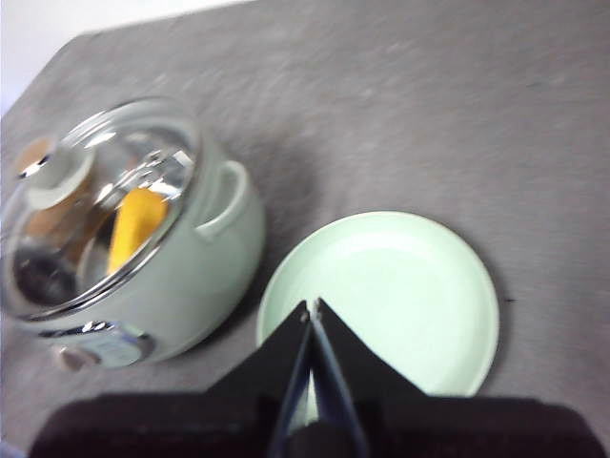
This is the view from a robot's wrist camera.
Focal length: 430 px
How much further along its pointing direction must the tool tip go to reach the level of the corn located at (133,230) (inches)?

That'd be 11.0 in.

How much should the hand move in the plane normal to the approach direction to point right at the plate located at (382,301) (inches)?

Go 2.5 in to the right and 5.0 in down.

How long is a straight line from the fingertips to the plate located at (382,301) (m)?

Around 0.260 m to the plate located at (382,301).

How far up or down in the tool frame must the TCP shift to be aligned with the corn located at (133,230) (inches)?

The TCP, moving up or down in the gripper's own frame to center on the corn located at (133,230), needs to go 3.3 in down.

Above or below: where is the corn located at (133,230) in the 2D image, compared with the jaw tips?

In the 2D image, the corn located at (133,230) is above the jaw tips.

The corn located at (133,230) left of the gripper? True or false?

true

